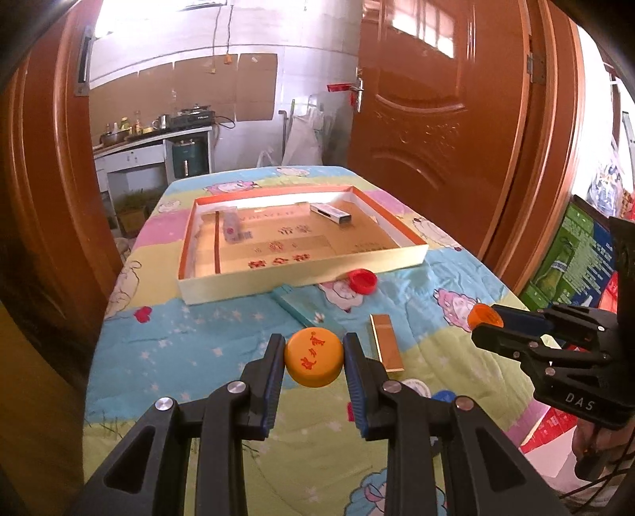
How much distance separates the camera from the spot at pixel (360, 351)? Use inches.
4.0 in
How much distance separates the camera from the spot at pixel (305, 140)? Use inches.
54.4 in
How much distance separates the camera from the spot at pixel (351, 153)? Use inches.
43.3 in
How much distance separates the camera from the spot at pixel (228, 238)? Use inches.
12.4 in
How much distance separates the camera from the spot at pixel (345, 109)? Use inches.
58.9 in
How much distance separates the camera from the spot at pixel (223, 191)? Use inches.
19.3 in
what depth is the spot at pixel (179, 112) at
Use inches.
48.3 in
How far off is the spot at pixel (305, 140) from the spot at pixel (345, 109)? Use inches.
19.3 in
